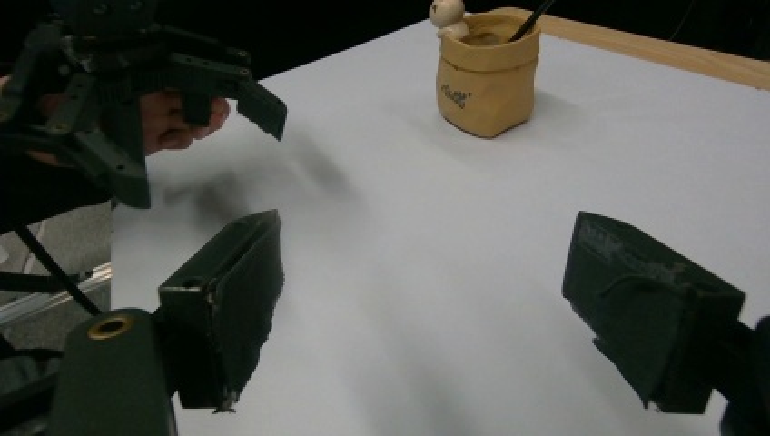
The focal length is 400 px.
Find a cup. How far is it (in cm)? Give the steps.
Pixel: (489, 71)
Endpoints: (439, 68), (535, 77)
Apparent size = √((535 − 439)² + (77 − 68)²) = 96 px
Physical size ≈ 7.4 cm
Depth = focal length × physical size / apparent size = 400 × 7.4 / 96 = 30.8 cm
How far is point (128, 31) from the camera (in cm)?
22.2
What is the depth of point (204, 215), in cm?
31.6
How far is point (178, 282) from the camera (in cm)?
6.4
